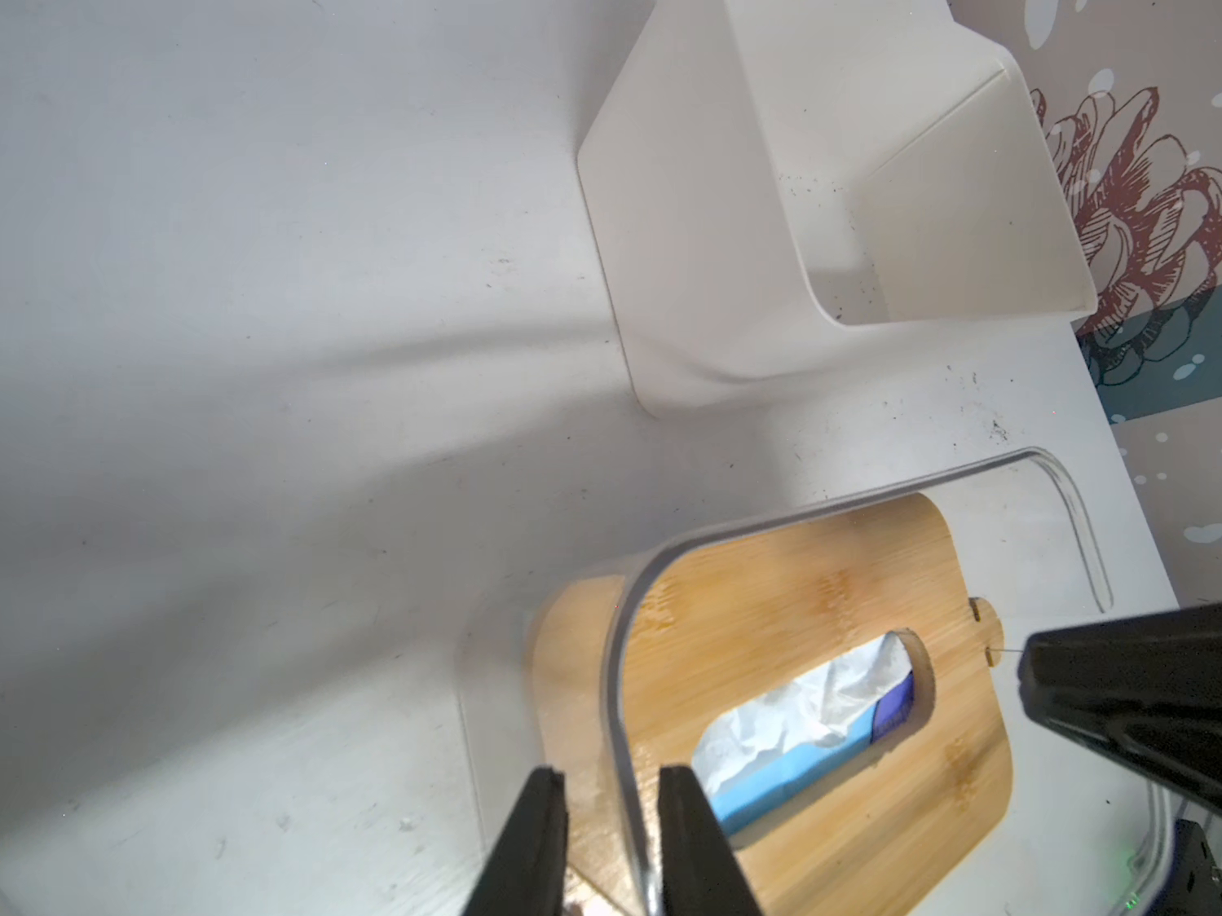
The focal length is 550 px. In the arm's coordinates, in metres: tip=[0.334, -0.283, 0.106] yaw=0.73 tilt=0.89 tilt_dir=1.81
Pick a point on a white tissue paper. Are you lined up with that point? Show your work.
White tissue paper: at (807, 711)
Where the gripper would land if lowered vertically: (616, 788)
Offset right in the picture ~ 0.077 m
Offset up in the picture ~ 0.006 m
Picture right, in the arm's axes = (cos(yaw), sin(yaw)) = (cos(0.73), sin(0.73)) = (0.745, 0.667)
Picture up, in the arm's axes = (-sin(yaw), cos(yaw)) = (-0.667, 0.745)
Move = offset right * picture right + offset up * picture up = 0.077 * (0.745, 0.667) + 0.006 * (-0.667, 0.745) = (0.053, 0.056) m
Target = tip + move = (0.334, -0.283) + (0.053, 0.056) = (0.387, -0.227) m
Length of the move = sqrt(0.053**2 + 0.056**2) = 0.077 m
Lined up (within 0.02 m)? 0.077 >= 0.02, so no
